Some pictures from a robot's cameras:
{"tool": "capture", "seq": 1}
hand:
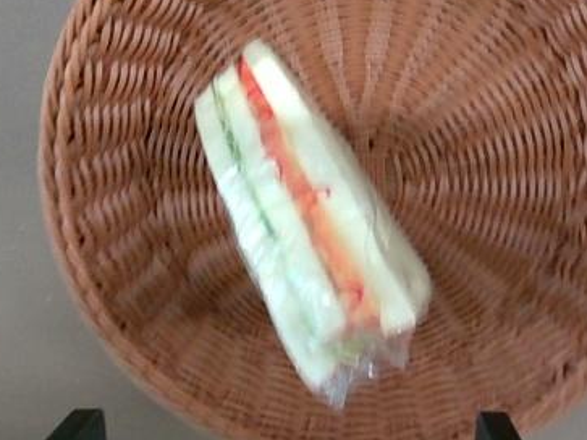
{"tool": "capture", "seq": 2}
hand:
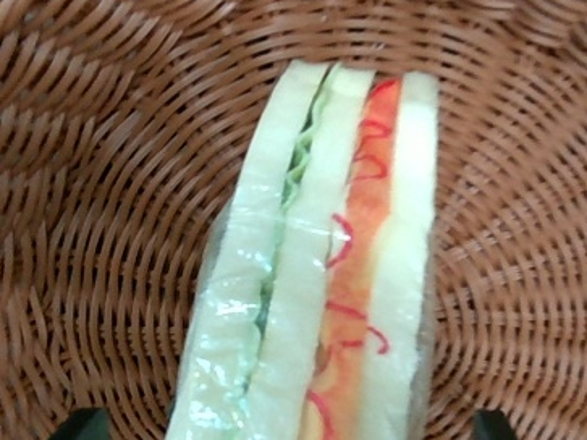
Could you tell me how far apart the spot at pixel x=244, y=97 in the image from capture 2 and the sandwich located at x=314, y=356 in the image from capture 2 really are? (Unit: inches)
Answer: 4.0
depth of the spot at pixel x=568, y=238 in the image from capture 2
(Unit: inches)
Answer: 8.3
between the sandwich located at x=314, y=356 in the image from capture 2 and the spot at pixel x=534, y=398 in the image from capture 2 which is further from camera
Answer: spot at pixel x=534, y=398 in the image from capture 2
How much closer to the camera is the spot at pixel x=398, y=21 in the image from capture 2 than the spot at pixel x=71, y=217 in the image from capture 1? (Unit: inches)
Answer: 3.6
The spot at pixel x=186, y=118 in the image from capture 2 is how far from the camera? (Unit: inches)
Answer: 8.3
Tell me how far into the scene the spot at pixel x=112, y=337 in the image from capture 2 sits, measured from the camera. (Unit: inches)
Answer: 8.8
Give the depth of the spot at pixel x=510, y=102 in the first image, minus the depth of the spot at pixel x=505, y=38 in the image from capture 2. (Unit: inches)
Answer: 3.7
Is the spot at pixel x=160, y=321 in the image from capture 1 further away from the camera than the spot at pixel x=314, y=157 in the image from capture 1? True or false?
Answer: true
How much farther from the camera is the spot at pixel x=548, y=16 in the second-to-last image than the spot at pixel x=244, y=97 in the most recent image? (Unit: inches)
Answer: 2.7
